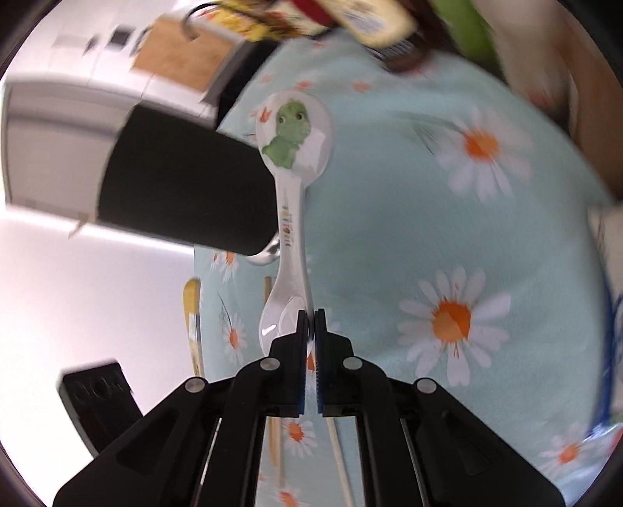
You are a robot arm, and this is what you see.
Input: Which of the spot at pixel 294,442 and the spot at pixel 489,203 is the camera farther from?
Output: spot at pixel 294,442
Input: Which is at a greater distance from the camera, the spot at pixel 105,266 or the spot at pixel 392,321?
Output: spot at pixel 105,266
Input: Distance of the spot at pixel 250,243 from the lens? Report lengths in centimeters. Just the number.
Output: 20.3
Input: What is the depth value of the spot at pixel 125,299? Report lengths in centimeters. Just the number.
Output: 111.2
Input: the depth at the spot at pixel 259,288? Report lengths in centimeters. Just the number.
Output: 23.3
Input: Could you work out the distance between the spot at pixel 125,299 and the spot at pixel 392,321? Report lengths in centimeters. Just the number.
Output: 152.5
